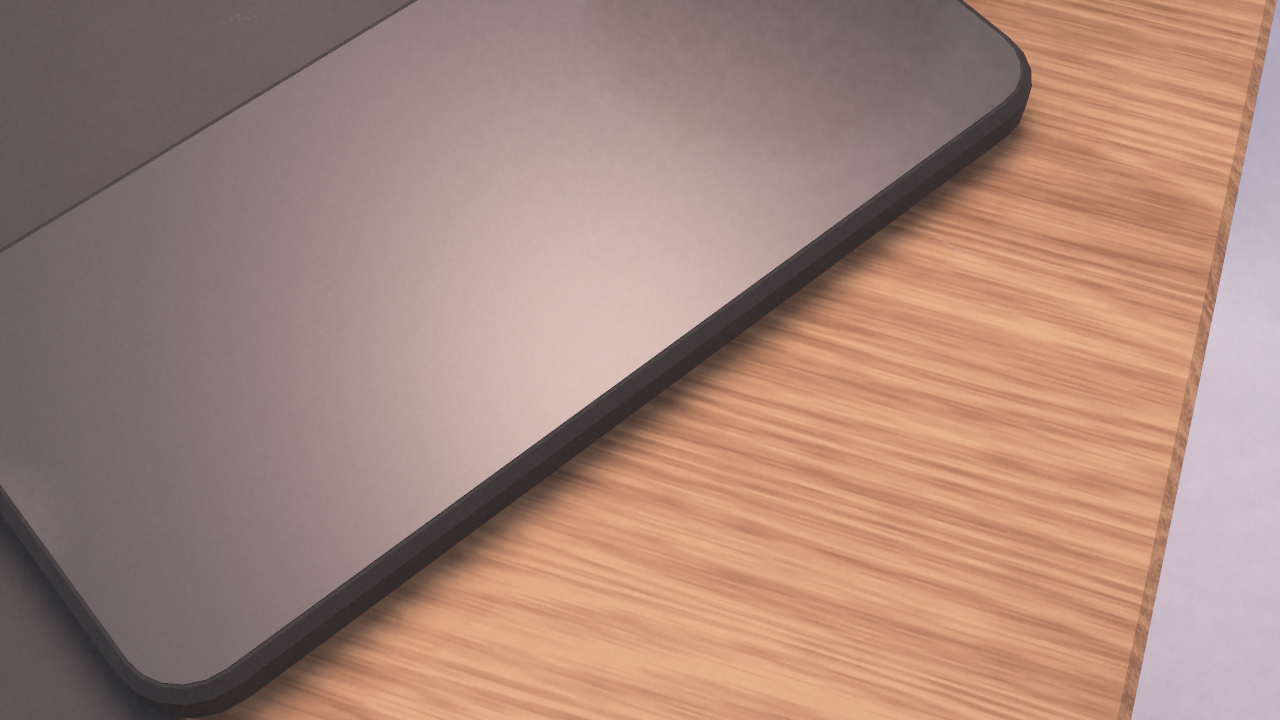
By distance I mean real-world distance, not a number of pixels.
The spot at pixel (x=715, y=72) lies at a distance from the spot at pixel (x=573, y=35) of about 0.9 inches.
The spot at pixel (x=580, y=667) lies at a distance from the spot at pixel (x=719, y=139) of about 3.2 inches.
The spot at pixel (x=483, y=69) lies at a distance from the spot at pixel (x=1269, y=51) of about 36.9 inches.
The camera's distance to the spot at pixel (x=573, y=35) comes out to 10.2 inches.
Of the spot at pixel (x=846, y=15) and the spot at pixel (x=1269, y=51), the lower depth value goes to the spot at pixel (x=846, y=15).
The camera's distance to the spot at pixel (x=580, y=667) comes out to 8.5 inches.
